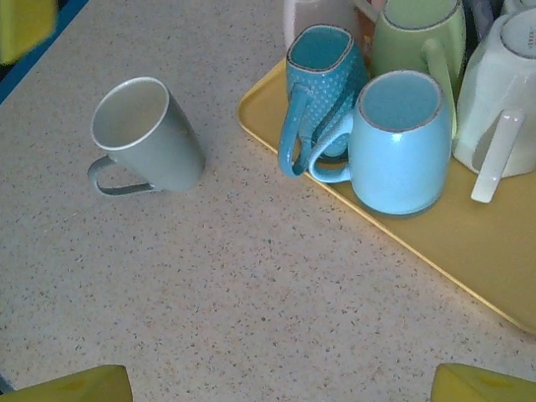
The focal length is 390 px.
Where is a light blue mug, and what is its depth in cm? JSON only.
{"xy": [398, 125], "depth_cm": 25.6}
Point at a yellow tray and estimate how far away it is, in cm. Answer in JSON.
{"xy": [514, 250], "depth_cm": 30.3}
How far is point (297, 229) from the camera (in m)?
0.37
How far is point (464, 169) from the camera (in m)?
0.34
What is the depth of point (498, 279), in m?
0.30
